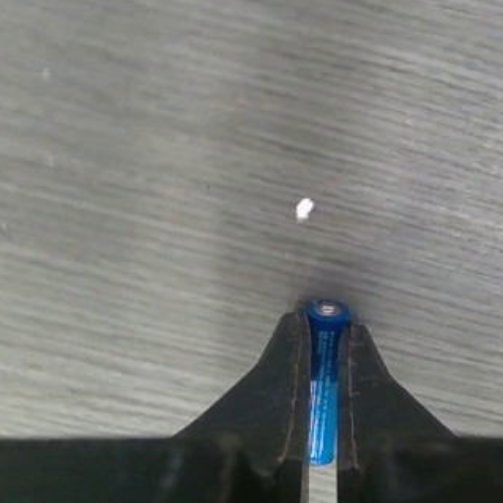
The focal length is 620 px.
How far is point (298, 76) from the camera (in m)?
0.129
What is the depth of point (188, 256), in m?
0.144
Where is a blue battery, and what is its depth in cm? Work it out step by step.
Location: (327, 316)
Edges: (327, 300), (327, 462)
Size in the image = 462 - 300 = 162 px
Actual size: about 4.1 cm
Distance = focal length * actual size / size in the image = 620 * 4.1 / 162 = 15.7 cm
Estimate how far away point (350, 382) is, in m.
0.104
